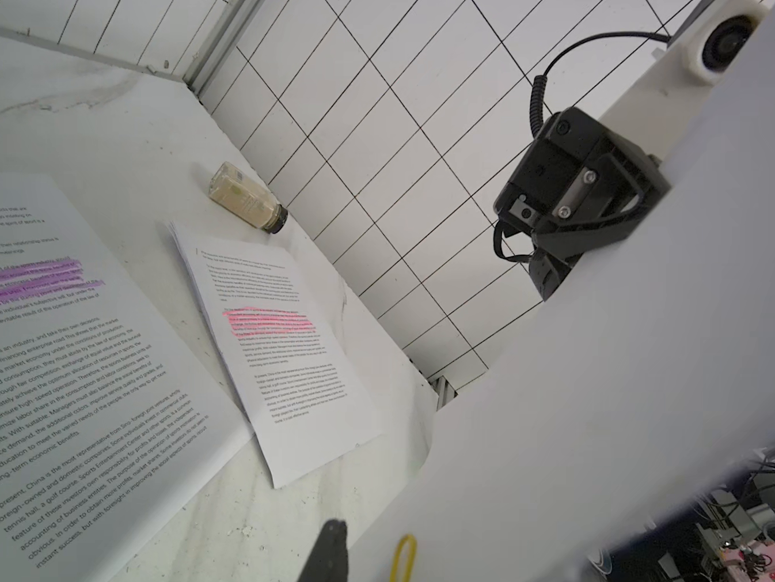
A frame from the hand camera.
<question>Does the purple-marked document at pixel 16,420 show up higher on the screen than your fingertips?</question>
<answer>yes</answer>
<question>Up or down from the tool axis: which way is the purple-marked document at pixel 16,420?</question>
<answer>down</answer>
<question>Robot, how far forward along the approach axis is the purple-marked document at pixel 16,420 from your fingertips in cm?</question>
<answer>12.8 cm</answer>
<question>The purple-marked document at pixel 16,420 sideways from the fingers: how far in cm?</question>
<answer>22.5 cm to the left</answer>
